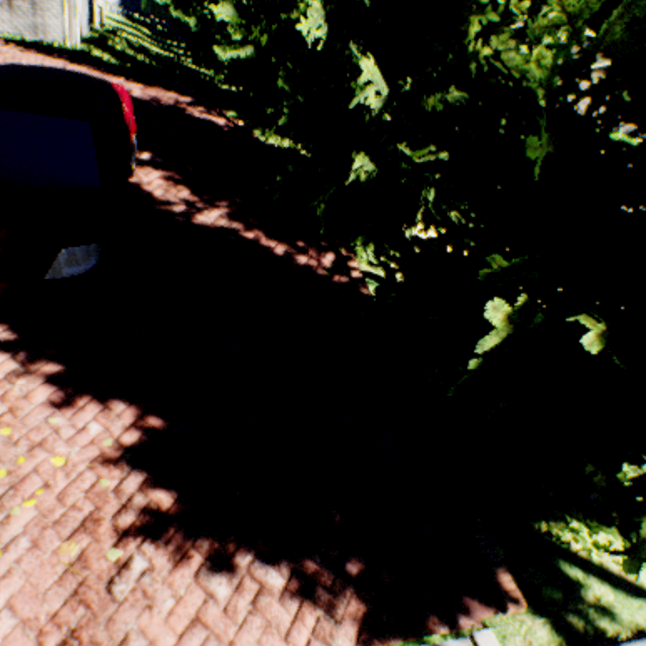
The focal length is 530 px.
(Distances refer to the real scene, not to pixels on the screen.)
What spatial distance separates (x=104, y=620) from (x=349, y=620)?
1790 millimetres

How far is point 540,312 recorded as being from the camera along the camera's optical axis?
304 centimetres

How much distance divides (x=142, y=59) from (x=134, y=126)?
55.4 feet

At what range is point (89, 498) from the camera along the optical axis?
4.34 m

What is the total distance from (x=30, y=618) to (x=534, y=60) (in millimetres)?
8216

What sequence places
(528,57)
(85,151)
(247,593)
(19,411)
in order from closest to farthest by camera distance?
(247,593), (19,411), (85,151), (528,57)

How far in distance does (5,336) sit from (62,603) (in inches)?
116

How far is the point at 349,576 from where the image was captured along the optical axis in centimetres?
433

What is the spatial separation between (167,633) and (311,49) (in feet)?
40.0

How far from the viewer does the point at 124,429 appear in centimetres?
494

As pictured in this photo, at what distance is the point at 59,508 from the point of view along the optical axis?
13.8 ft

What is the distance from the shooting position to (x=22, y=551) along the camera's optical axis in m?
3.90

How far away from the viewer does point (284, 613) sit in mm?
3984

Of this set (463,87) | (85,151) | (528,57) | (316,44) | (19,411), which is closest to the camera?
(463,87)

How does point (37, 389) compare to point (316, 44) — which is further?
point (316, 44)

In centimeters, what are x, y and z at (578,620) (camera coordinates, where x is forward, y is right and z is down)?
(437, 212, 247)

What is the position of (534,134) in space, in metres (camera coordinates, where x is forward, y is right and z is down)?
(3.66, 1.43, -1.27)

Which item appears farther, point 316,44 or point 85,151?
point 316,44

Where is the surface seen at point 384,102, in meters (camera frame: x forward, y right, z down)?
(7.45, 0.85, -3.02)

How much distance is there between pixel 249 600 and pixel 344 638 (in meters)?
0.77

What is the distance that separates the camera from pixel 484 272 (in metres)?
3.12

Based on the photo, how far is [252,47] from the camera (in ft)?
41.7

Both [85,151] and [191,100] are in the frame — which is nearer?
[85,151]
